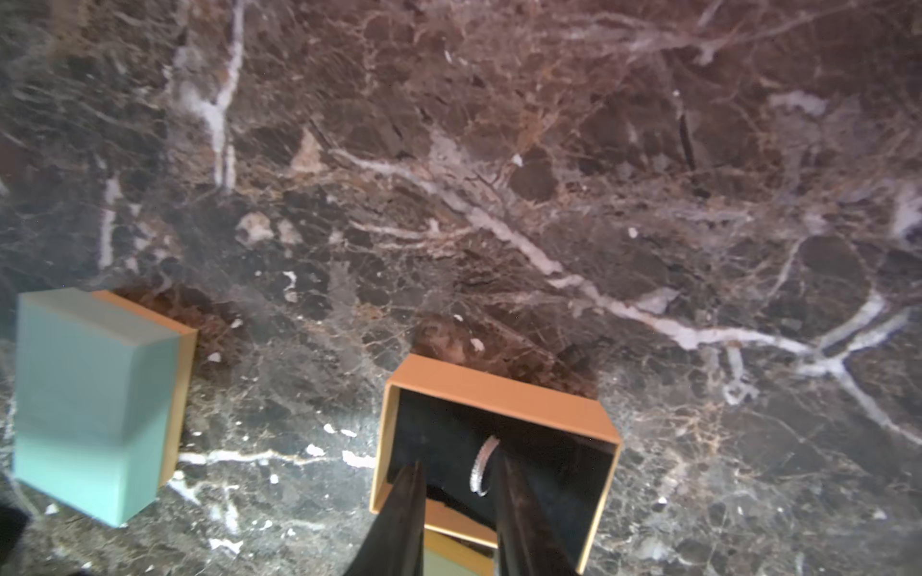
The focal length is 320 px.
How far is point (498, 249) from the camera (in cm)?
12.0
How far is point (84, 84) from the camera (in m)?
0.132
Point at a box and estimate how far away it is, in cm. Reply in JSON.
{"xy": [449, 404], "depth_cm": 11.3}
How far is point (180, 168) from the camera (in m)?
0.132
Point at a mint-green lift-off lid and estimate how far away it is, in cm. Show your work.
Position in the image: (94, 356)
Opposite edges: (83, 511), (100, 299)
Span in the image = sqrt((100 - 83)^2 + (511 - 299)^2) = 213 px
Actual span: about 8.3 cm
Depth = focal length * actual span / span in the image = 320 * 8.3 / 213 = 12.5 cm
